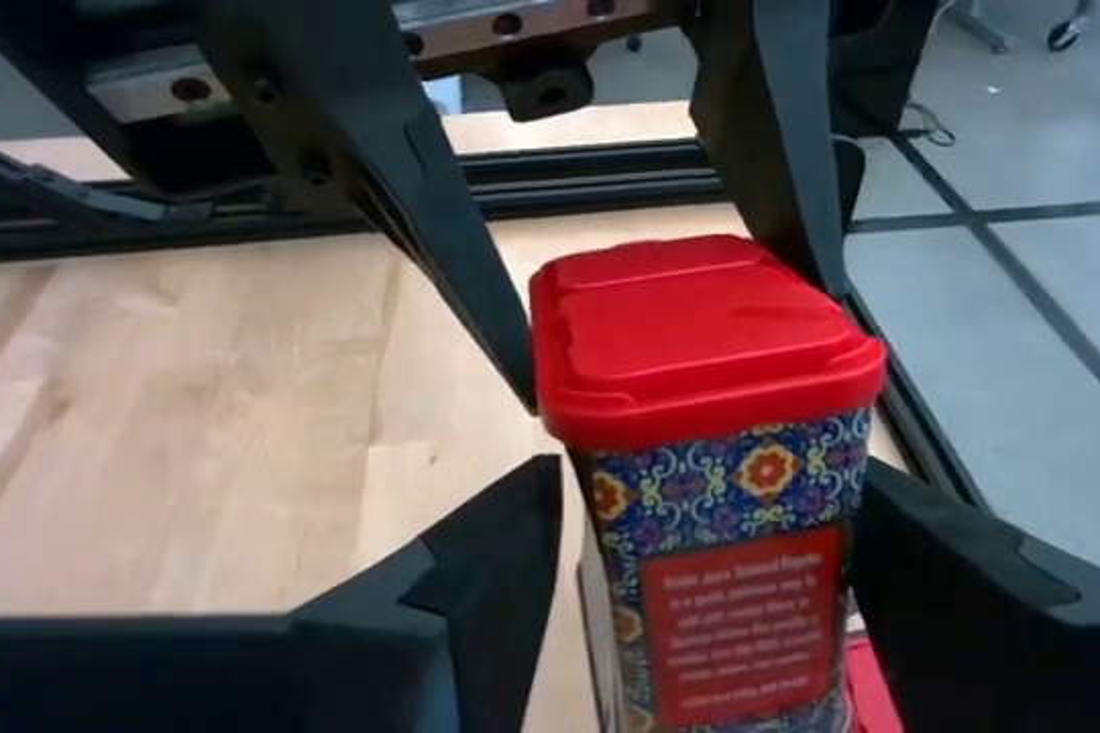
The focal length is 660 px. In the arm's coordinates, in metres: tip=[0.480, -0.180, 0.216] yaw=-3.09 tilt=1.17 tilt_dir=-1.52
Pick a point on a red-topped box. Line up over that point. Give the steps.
Red-topped box: at (707, 369)
Spot straight below the gripper: (699, 480)
Error right in the image: about -0.001 m
Error up in the image: about -0.007 m (as if seen from straight overhead; perspective puts the point's pixel above the landing spot)
Image right, in the arm's axes = (cos(yaw), sin(yaw)) = (cos(-3.09), sin(-3.09)) = (-0.999, -0.052)
Image up, in the arm's axes = (-sin(yaw), cos(yaw)) = (0.052, -0.999)
Move = error right * image right + error up * image up = -0.001 * (-0.999, -0.052) + (-0.007) * (0.052, -0.999) = (0.001, 0.007) m
Goal = tip + move = (0.480, -0.180) + (0.001, 0.007) = (0.481, -0.173) m
Distance to move = sqrt(0.001^2 + 0.007^2) = 0.007 m
Lined up before moving (within 0.02 m)? 0.007 < 0.02, so yes
